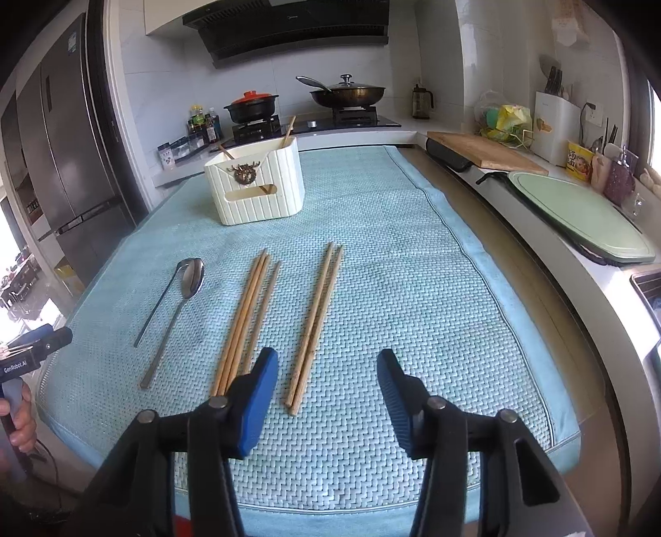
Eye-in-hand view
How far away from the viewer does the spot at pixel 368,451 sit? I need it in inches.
6.4 in.
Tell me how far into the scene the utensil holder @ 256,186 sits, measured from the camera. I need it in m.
0.401 m.
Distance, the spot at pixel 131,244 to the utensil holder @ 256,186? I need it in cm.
36.9 cm.
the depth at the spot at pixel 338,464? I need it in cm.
15.7 cm.
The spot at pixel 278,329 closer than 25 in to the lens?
Yes.
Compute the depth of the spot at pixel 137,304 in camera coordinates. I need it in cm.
32.0 cm.
